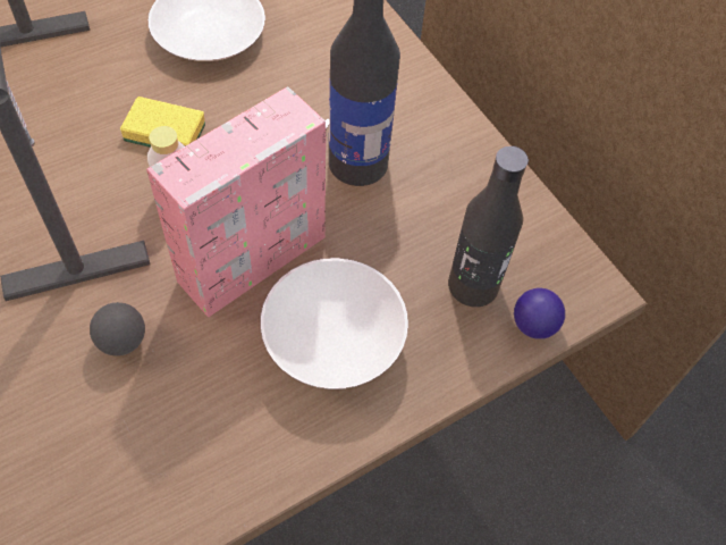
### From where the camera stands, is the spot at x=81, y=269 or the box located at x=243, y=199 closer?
The box located at x=243, y=199

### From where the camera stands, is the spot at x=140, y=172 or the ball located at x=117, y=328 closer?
The ball located at x=117, y=328

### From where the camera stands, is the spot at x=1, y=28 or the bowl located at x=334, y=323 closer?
The bowl located at x=334, y=323

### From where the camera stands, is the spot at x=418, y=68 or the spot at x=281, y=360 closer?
The spot at x=281, y=360

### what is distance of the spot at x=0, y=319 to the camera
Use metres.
Roughly 0.943m

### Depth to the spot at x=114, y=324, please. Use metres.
Roughly 0.884m

